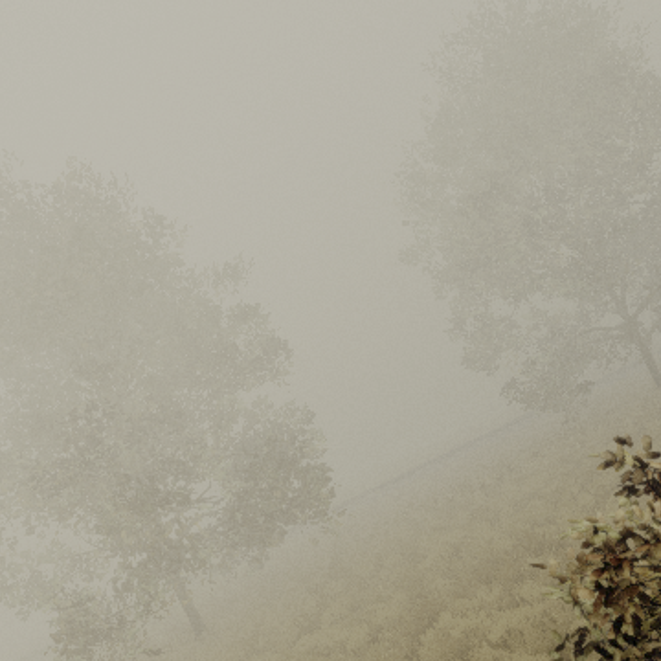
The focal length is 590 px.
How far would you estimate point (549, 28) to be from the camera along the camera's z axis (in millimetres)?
24692

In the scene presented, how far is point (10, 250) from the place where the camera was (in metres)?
19.5

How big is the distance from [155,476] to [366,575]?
7163 mm

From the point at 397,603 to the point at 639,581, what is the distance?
10.8 metres

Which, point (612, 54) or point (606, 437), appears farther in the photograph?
point (612, 54)

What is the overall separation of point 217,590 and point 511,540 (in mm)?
19425

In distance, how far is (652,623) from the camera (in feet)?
13.5

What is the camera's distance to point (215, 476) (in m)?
18.0

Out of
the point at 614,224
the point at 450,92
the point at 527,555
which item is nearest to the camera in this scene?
the point at 527,555

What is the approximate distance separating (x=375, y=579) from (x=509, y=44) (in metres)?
21.5

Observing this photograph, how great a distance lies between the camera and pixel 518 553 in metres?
12.4

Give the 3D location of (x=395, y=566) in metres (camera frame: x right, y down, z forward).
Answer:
(1.88, 6.91, 17.10)

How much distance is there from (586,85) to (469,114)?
22.4ft

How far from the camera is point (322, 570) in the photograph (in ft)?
71.8

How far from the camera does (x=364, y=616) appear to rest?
43.1 ft

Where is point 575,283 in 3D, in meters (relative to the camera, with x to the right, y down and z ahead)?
(10.05, -1.89, 24.41)

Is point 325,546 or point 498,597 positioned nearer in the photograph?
point 498,597

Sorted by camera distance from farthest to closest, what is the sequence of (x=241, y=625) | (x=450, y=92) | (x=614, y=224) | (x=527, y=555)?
(x=450, y=92)
(x=614, y=224)
(x=241, y=625)
(x=527, y=555)

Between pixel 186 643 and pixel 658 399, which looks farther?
pixel 658 399

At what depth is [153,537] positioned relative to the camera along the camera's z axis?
16014mm

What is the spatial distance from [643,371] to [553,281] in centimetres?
1684

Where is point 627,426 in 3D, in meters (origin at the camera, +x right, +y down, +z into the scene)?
(11.07, 3.64, 22.18)
